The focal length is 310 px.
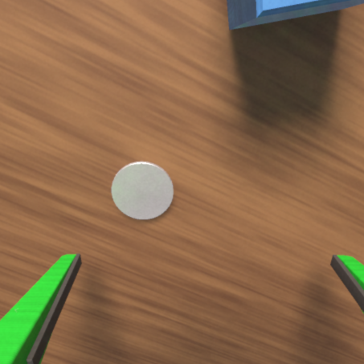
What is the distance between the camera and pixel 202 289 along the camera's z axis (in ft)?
0.453

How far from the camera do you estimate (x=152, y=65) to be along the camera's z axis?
102 millimetres

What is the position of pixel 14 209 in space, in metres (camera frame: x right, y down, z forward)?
(-0.067, 0.011, 0.120)

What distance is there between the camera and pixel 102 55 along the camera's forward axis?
0.100m

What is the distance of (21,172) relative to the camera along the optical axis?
0.114m

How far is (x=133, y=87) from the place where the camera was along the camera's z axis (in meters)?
0.105

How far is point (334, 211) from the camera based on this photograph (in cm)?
12.6

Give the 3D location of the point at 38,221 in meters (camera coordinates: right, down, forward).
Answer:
(-0.058, 0.016, 0.122)

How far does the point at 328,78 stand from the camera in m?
0.107

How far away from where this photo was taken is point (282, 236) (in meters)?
0.129

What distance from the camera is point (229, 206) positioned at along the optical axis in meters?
0.123

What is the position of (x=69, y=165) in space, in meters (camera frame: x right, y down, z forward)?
(-0.042, -0.006, 0.114)
